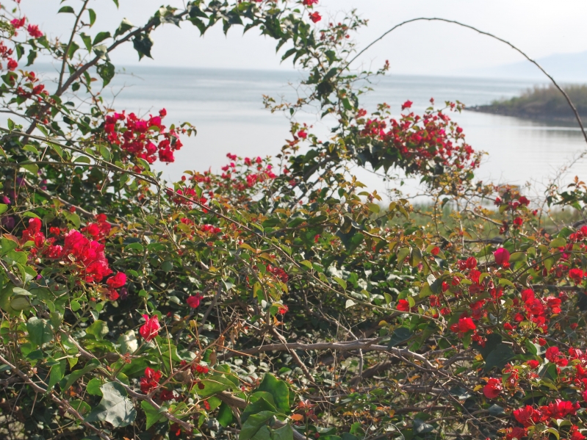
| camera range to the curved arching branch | 2.7 m |
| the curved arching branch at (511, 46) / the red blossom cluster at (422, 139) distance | 0.5 m |
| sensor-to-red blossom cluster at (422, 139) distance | 3.1 m |
